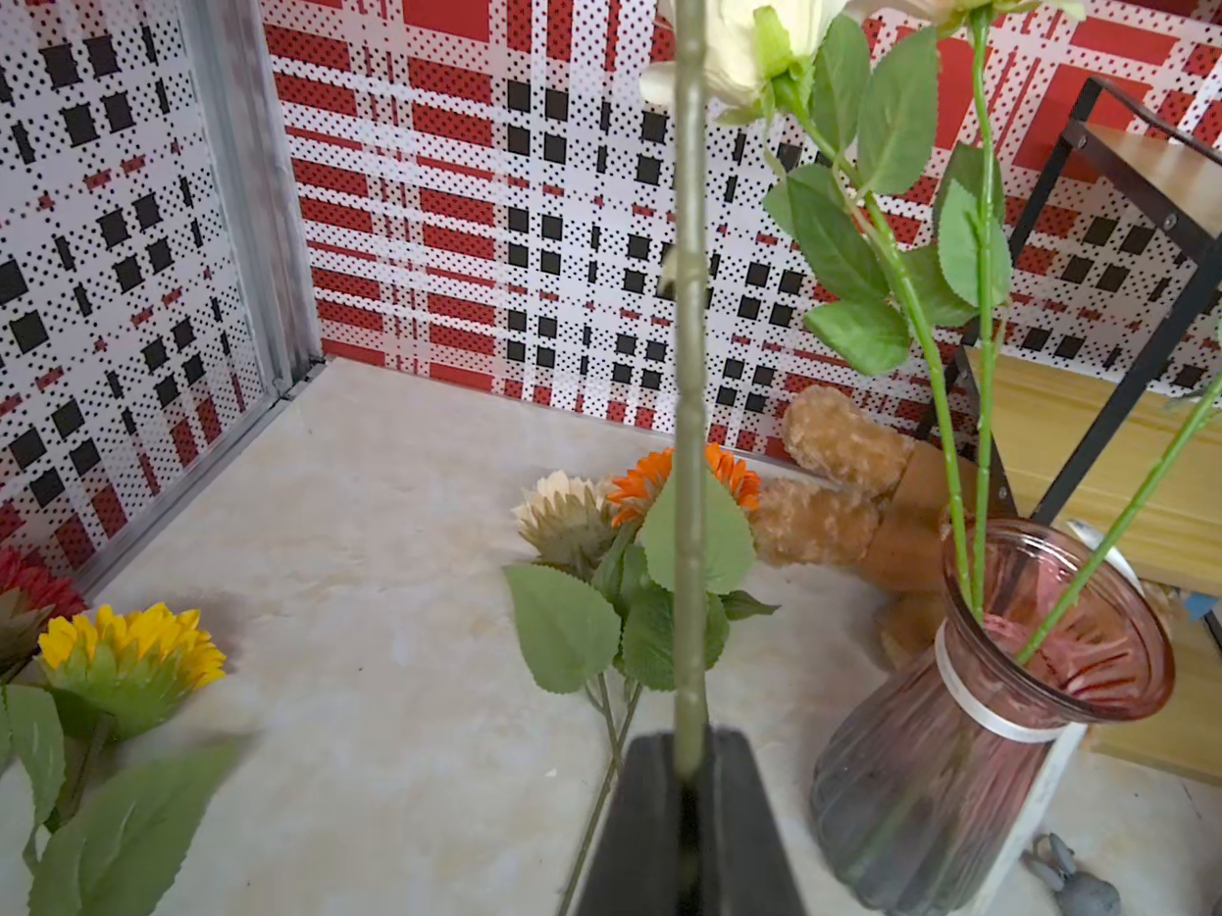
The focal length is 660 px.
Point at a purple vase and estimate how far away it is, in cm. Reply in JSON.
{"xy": [953, 781], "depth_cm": 31.6}
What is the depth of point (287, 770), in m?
0.380
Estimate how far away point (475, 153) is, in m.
0.559
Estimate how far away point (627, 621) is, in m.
0.451
